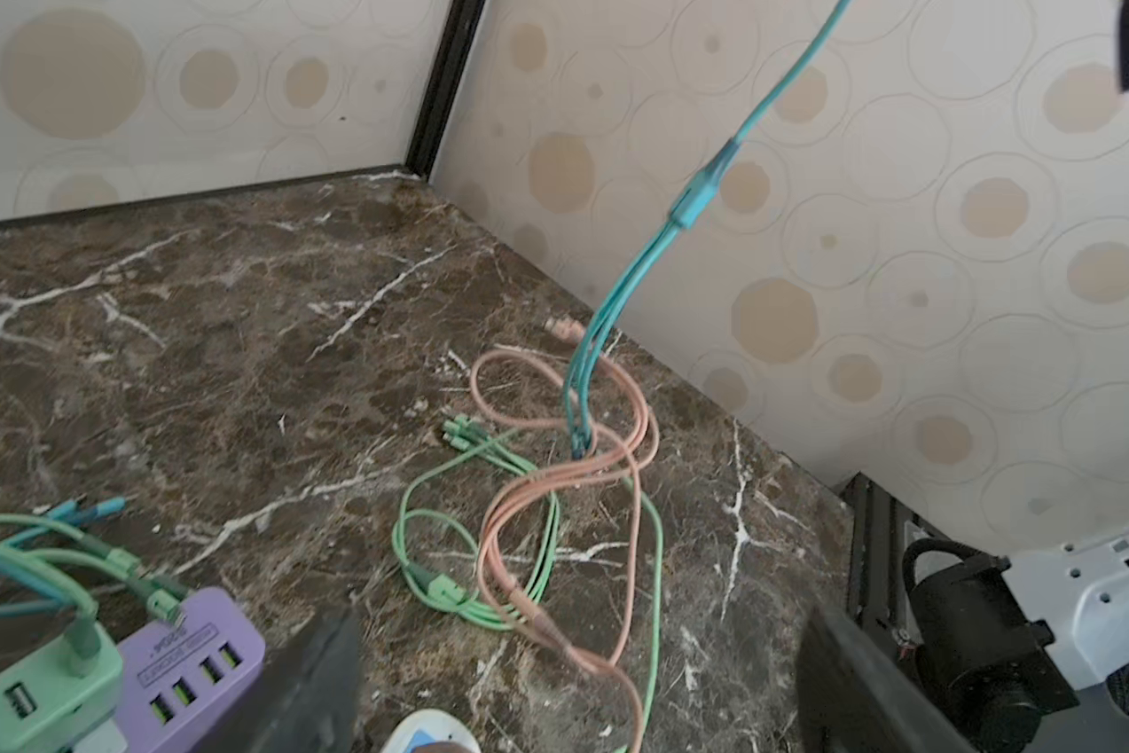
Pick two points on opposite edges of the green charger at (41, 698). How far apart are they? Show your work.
Physical size ≈ 3.8 cm
Edge pixels: (17, 662), (72, 743)
Apparent size = √((72 − 17)² + (743 − 662)²) = 98 px
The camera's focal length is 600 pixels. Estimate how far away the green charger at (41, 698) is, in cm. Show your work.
Distance = focal length × physical size / apparent size = 600 × 3.8 / 98 = 23.3 cm
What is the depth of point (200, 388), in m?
0.429
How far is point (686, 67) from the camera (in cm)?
70.4
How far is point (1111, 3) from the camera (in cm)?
52.5
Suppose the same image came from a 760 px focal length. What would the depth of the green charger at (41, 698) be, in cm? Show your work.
Distance = focal length × physical size / apparent size = 760 × 3.8 / 98 = 29.5 cm
